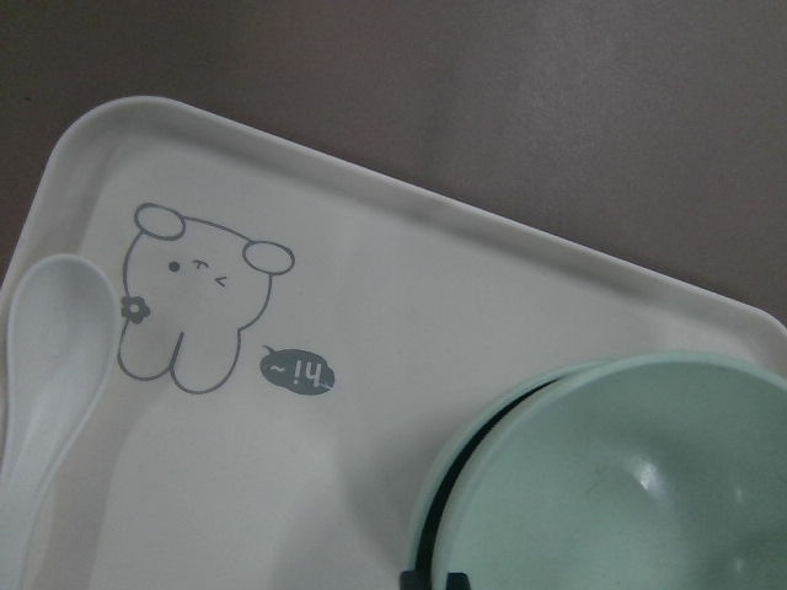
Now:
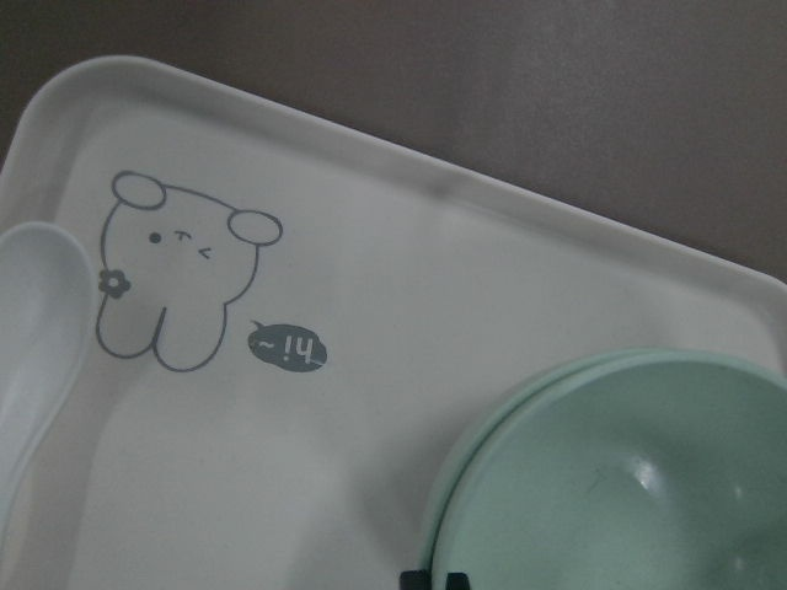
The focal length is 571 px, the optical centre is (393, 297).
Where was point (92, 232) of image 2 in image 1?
[115, 261]
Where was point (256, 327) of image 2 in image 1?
[268, 352]
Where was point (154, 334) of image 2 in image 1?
[171, 358]
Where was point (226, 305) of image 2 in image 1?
[240, 331]
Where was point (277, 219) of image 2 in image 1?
[289, 249]
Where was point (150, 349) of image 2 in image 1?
[168, 372]
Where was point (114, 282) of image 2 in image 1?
[135, 308]
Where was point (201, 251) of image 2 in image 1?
[217, 279]
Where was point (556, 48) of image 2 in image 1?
[557, 88]
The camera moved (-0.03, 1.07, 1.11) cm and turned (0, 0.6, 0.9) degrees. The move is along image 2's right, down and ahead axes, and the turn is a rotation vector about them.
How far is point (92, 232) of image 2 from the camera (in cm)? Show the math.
Same point in image 1: (115, 261)
Lens distortion: small
Without the rotation = (115, 261) rotated by (0, -0.6, -0.9) degrees = (107, 265)
Shift in y = 265 - 232 = 33 px
Pixels from centre = 265 - 297 = -32 px
Depth = (focal length * move down - pixels from centre * move ahead) / shift = (571 * 1.07 - (-32) * 1.11) / 33 = (610.97 - (-35.52)) / 33 = 646.49 / 33 = 19.6 cm
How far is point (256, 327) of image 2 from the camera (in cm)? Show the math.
Same point in image 1: (268, 352)
Lens distortion: small
Without the rotation = (268, 352) rotated by (0, -0.6, -0.9) degrees = (263, 354)
Shift in y = 354 - 327 = 27 px
Pixels from centre = 354 - 297 = 57 px
Depth = (focal length * move down - pixels from centre * move ahead) / shift = (571 * 1.07 - 57 * 1.11) / 27 = (610.97 - 63.27) / 27 = 547.7 / 27 = 20.3 cm
